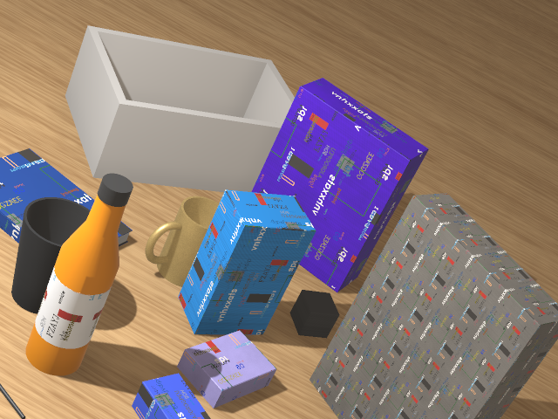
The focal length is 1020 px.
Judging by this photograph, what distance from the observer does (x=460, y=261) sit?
1.024m

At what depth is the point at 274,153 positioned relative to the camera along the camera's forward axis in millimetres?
1364

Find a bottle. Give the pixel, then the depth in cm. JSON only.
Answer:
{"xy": [79, 284], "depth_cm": 99.3}

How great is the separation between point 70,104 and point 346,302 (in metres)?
0.497

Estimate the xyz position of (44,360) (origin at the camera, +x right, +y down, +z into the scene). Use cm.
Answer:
(-24.1, 15.5, 104.9)

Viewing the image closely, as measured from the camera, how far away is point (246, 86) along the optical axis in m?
1.600

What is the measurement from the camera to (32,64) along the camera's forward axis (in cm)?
154.9

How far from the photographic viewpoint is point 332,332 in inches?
51.31

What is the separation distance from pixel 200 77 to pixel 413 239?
23.67 inches

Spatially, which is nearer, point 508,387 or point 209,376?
point 508,387

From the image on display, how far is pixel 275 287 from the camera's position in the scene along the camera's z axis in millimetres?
1195

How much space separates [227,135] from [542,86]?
1.192 metres

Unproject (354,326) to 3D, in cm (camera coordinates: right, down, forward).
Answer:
(8.5, 13.1, 114.6)

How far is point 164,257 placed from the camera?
1246mm

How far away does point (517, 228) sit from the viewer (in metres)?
1.738

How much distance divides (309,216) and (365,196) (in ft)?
0.304

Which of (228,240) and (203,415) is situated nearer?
(203,415)

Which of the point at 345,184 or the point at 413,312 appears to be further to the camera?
the point at 345,184

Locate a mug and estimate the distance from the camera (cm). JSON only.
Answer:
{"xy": [181, 238], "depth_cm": 122.6}
